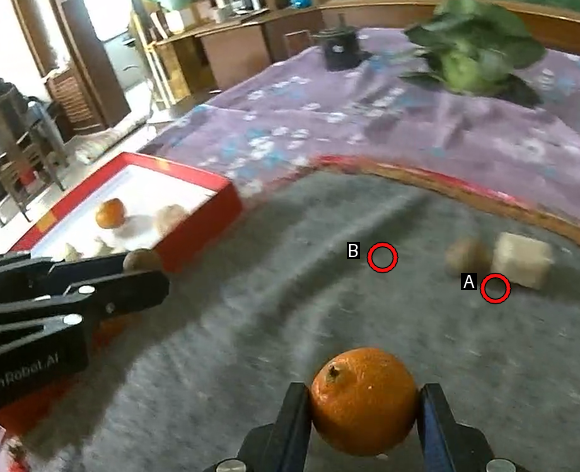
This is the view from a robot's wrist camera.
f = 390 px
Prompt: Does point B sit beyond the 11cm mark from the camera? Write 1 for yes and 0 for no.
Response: 1

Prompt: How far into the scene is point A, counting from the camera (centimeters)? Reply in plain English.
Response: Close to 19.6cm.

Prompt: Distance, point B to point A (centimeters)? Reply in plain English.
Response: 7.2cm or so.

